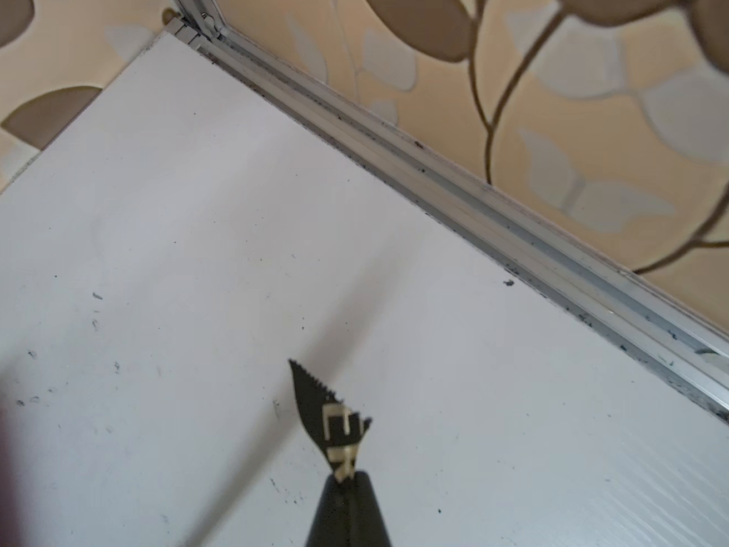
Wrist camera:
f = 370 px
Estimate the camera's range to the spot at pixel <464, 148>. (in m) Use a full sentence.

The camera sees the spot at pixel <464, 148> at a depth of 0.320m.

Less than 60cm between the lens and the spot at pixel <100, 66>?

Yes.

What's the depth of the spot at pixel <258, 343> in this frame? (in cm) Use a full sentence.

The distance between the lens and the spot at pixel <258, 343> is 27.2cm.

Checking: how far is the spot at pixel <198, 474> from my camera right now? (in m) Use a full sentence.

The distance between the lens and the spot at pixel <198, 474> is 0.248m.

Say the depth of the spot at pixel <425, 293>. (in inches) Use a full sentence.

The range from the camera to the spot at pixel <425, 293> is 10.2in.

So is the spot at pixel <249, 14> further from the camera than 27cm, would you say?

Yes.

